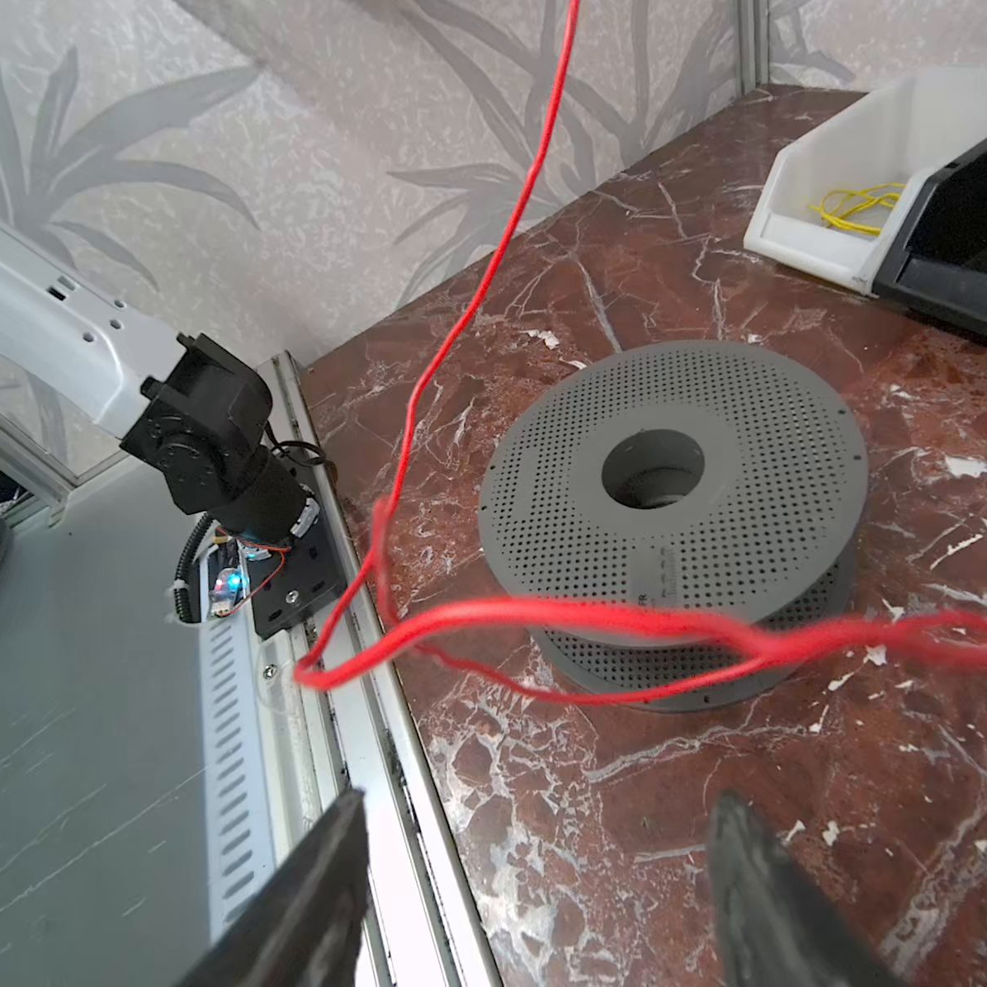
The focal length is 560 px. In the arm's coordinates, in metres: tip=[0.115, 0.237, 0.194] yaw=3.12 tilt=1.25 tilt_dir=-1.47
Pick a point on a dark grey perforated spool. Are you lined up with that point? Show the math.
Dark grey perforated spool: at (696, 507)
Spot straight below the gripper: (679, 957)
Error right in the picture ~ 0.048 m
Error up in the picture ~ 0.157 m
Picture right, in the arm's axes = (cos(yaw), sin(yaw)) = (cos(3.12), sin(3.12)) = (-1.000, 0.022)
Picture up, in the arm's axes = (-sin(yaw), cos(yaw)) = (-0.022, -1.000)
Move = error right * picture right + error up * picture up = 0.048 * (-1.000, 0.022) + 0.157 * (-0.022, -1.000) = (-0.051, -0.156) m
Target = tip + move = (0.115, 0.237) + (-0.051, -0.156) = (0.064, 0.081) m
Length of the move = sqrt((-0.051)**2 + (-0.156)**2) = 0.164 m
Lined up (within 0.02 m)? 0.164 >= 0.02, so no
